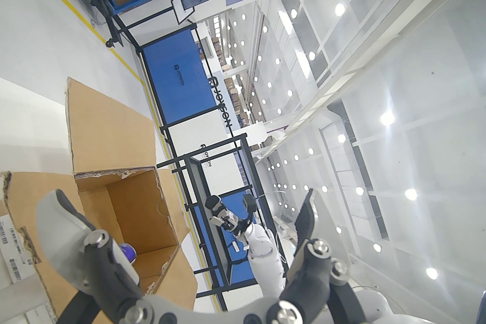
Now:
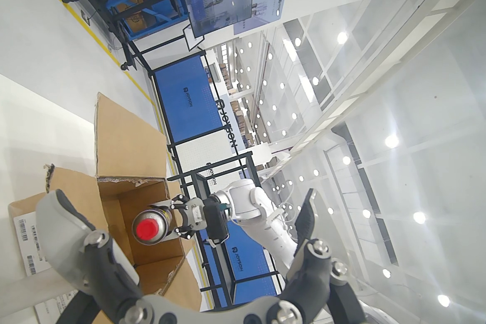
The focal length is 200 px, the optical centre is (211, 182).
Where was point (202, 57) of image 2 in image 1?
[192, 31]
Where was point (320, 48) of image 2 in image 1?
[317, 20]
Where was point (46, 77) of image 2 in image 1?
[25, 59]
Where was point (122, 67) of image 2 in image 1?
[107, 44]
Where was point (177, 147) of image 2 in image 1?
[170, 128]
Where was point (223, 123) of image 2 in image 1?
[217, 102]
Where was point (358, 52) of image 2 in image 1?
[356, 25]
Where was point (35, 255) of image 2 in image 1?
[17, 258]
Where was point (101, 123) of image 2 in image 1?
[74, 113]
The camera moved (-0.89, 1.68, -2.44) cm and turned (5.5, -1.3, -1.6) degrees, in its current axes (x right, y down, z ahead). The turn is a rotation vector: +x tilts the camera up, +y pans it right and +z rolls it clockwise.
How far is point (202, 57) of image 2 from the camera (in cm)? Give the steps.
Same point in image 1: (192, 31)
Lens distortion: too large to triangulate
Depth by eye ≈ 362.7 cm
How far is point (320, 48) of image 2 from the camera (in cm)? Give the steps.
Same point in image 1: (317, 20)
Lens distortion: too large to triangulate
Depth by eye ≈ 428.3 cm
